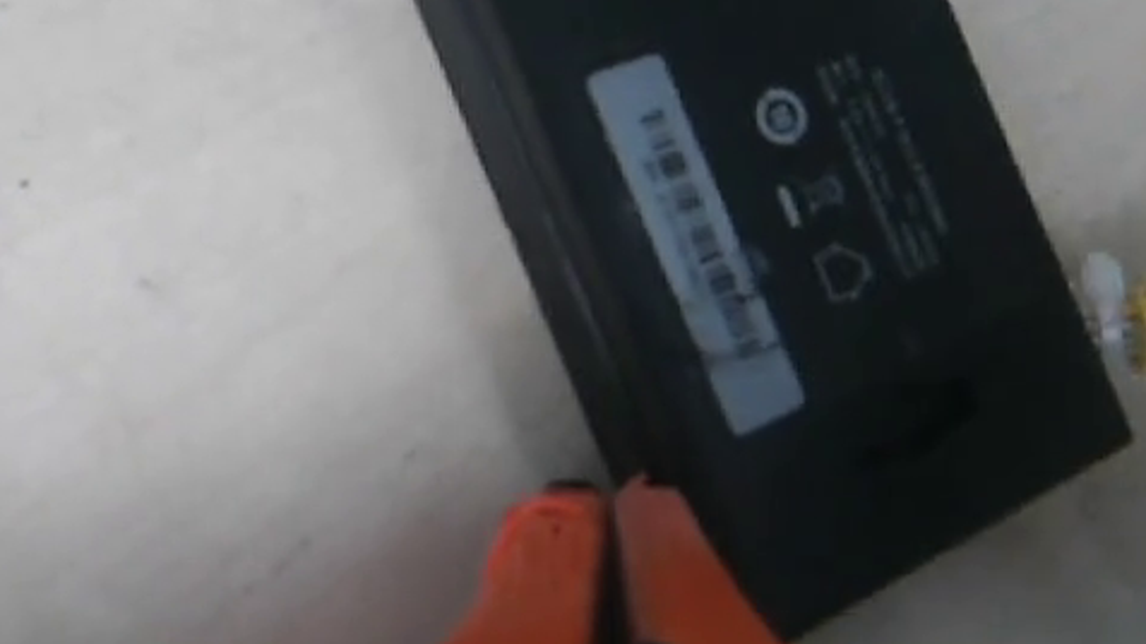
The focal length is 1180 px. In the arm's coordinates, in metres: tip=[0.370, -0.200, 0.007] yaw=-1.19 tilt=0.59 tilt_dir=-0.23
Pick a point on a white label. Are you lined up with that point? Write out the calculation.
White label: pixel (669, 179)
Spot straight below the gripper: (558, 545)
Offset right in the picture ≈ 0.003 m
Offset up in the picture ≈ 0.039 m
Picture right, in the arm's axes = (cos(yaw), sin(yaw)) = (cos(-1.19), sin(-1.19)) = (0.372, -0.928)
Picture up, in the arm's axes = (-sin(yaw), cos(yaw)) = (0.928, 0.372)
Move = offset right * picture right + offset up * picture up = 0.003 * (0.372, -0.928) + 0.039 * (0.928, 0.372) = (0.037, 0.012) m
Goal = tip + move = (0.370, -0.200) + (0.037, 0.012) = (0.407, -0.188) m
Distance to move = sqrt(0.037^2 + 0.012^2) = 0.039 m
Lined up (within 0.02 m)? 0.039 >= 0.02, so no
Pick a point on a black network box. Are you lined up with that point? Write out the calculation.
Black network box: pixel (772, 215)
Spot straight below the gripper: (558, 545)
Offset right in the picture ≈ 0.014 m
Offset up in the picture ≈ 0.036 m
Picture right, in the arm's axes = (cos(yaw), sin(yaw)) = (cos(-1.19), sin(-1.19)) = (0.372, -0.928)
Picture up, in the arm's axes = (-sin(yaw), cos(yaw)) = (0.928, 0.372)
Move = offset right * picture right + offset up * picture up = 0.014 * (0.372, -0.928) + 0.036 * (0.928, 0.372) = (0.039, 0.000) m
Goal = tip + move = (0.370, -0.200) + (0.039, 0.000) = (0.409, -0.200) m
Distance to move = sqrt(0.039^2 + 0.000^2) = 0.039 m
Lined up (within 0.02 m)? 0.039 >= 0.02, so no
